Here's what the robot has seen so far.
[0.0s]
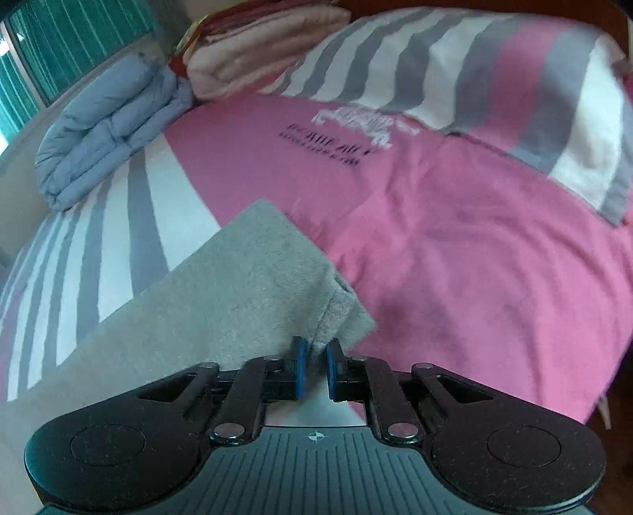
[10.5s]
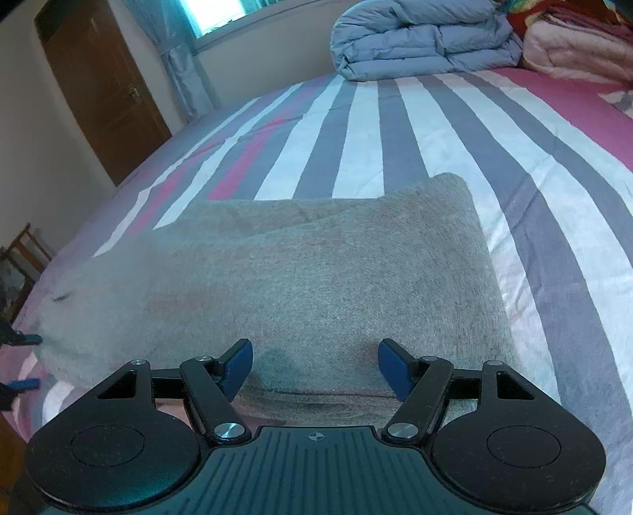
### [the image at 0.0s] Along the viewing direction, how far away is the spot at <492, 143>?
About 9 in.

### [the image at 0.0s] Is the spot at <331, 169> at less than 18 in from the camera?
yes

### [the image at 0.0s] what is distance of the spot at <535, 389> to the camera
Depth: 4 in.

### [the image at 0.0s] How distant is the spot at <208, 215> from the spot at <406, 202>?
About 8 in.

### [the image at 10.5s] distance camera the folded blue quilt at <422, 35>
Roughly 21 in.

